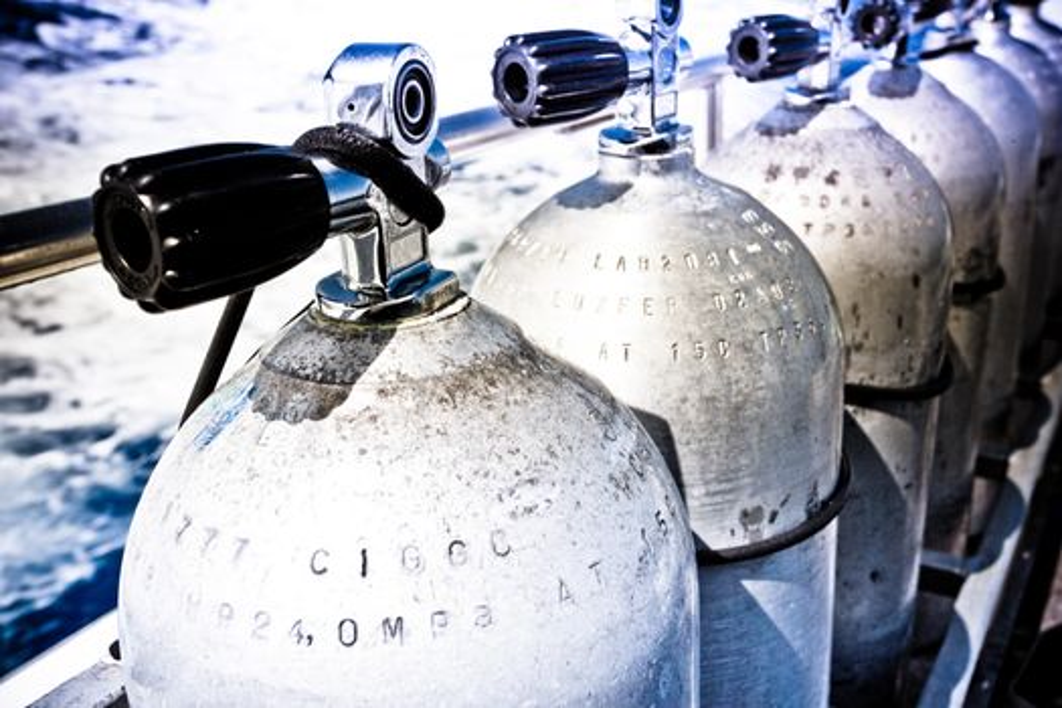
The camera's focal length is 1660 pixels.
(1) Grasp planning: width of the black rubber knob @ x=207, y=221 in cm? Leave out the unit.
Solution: 4.5
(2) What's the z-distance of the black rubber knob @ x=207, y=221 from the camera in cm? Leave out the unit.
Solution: 49.1
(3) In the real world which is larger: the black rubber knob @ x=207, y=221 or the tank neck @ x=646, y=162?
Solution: black rubber knob
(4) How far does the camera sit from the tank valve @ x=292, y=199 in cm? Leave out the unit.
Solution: 51.5
